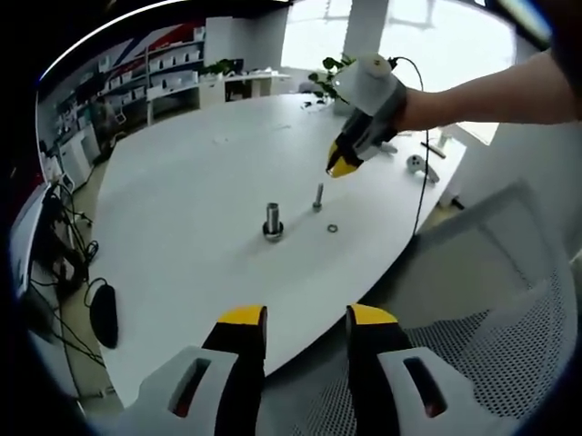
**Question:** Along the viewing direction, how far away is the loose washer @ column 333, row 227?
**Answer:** about 0.351 meters

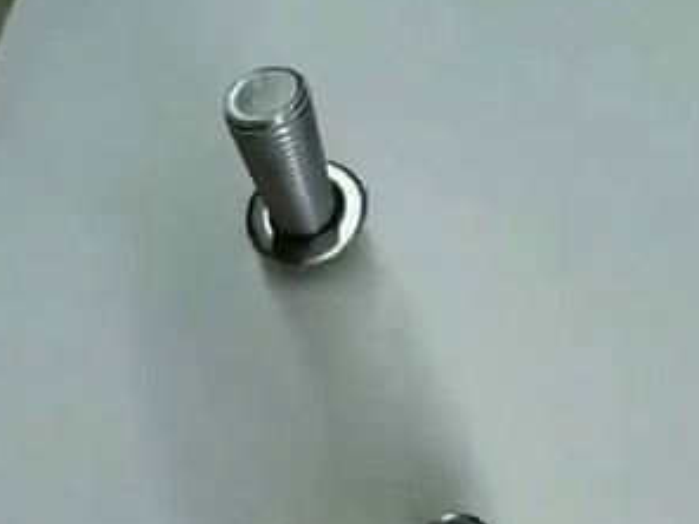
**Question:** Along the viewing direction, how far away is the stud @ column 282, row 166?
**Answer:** about 0.118 meters

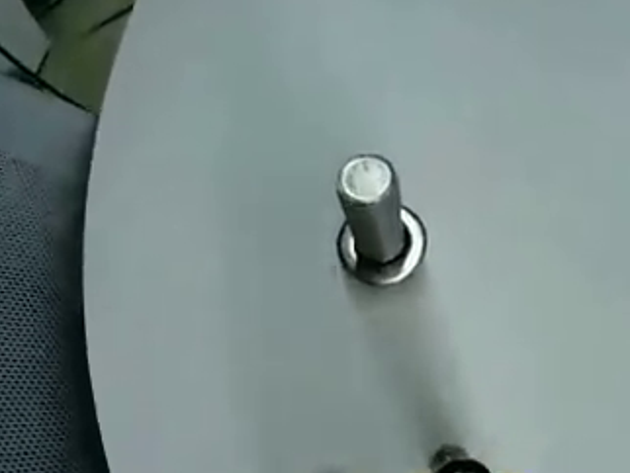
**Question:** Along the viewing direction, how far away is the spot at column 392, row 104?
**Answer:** about 0.213 meters

